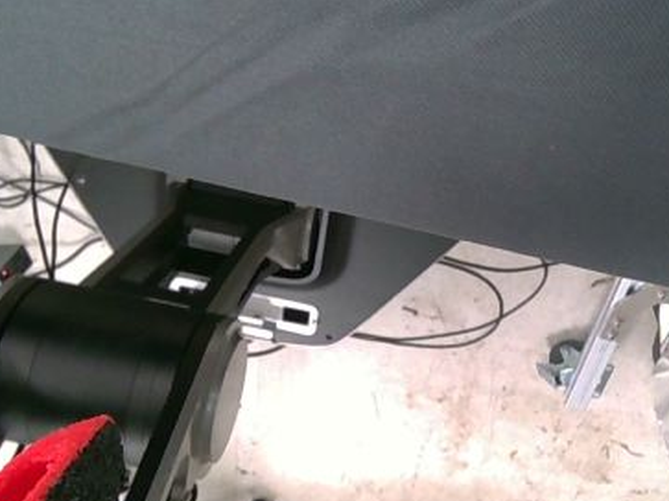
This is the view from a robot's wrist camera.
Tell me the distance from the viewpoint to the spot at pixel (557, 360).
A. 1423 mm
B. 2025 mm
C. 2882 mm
A. 1423 mm
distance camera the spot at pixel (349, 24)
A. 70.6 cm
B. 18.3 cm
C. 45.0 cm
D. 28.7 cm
B. 18.3 cm
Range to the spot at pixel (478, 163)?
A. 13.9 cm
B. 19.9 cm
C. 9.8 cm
B. 19.9 cm
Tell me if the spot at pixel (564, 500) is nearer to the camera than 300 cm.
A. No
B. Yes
B. Yes
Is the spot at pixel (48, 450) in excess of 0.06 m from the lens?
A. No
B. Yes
B. Yes
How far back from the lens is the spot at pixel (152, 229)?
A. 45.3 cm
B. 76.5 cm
B. 76.5 cm
